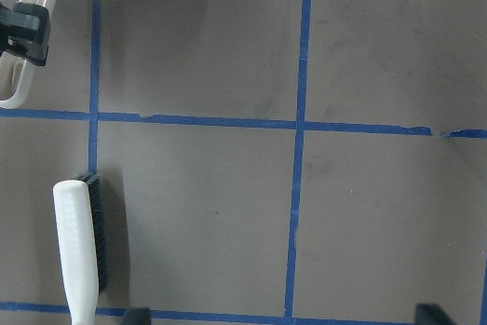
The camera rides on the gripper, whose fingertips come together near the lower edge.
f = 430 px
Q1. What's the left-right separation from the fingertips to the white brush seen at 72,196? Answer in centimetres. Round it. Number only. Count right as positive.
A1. -20

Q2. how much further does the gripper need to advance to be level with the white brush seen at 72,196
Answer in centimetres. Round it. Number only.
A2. 30

